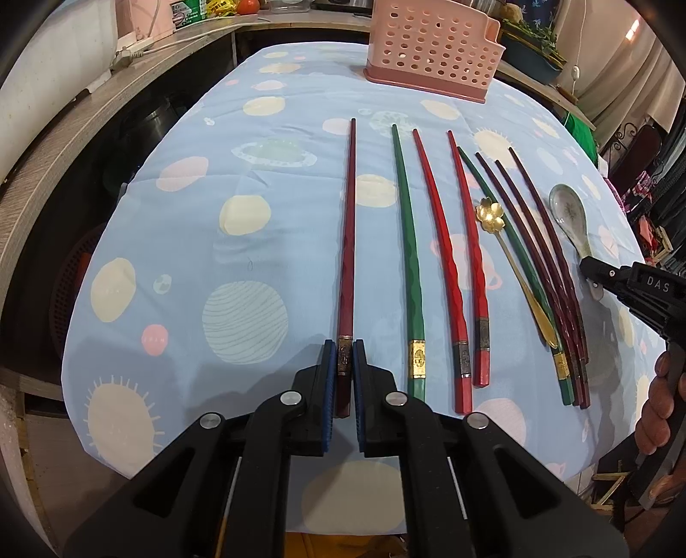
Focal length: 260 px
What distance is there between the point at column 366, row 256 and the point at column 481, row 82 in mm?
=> ~348 millimetres
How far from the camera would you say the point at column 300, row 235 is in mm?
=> Estimated at 157 millimetres.
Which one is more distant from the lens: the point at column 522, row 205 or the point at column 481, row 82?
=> The farther one is the point at column 481, row 82.
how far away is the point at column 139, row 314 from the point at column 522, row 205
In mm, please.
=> It comes to 306 millimetres.
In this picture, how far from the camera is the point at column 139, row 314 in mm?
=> Looks like 124 millimetres.
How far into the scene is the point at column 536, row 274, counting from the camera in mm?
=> I'd say 157 millimetres.
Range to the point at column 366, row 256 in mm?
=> That's 154 millimetres.
